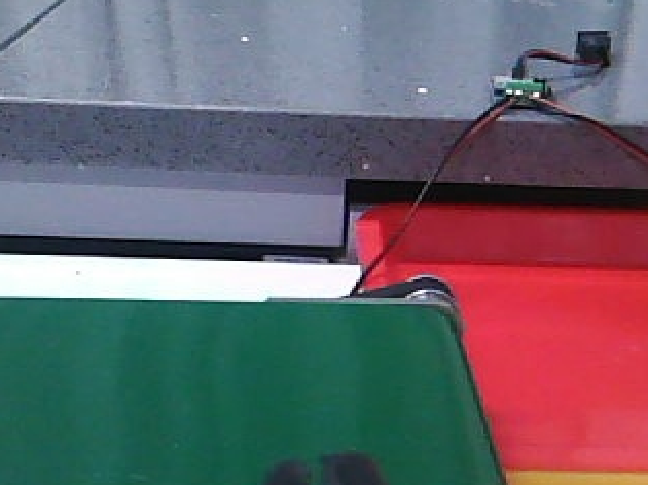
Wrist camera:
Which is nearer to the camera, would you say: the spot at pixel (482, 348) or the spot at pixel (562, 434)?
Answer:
The spot at pixel (562, 434)
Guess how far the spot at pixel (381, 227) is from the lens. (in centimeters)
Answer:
~57.5 centimetres
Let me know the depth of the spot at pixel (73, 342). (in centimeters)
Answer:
~37.0 centimetres
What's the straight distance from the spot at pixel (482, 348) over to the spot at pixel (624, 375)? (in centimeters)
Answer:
~6.9 centimetres
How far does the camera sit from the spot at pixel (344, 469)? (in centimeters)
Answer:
~10.9 centimetres
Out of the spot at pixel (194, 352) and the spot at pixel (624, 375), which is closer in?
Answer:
The spot at pixel (194, 352)
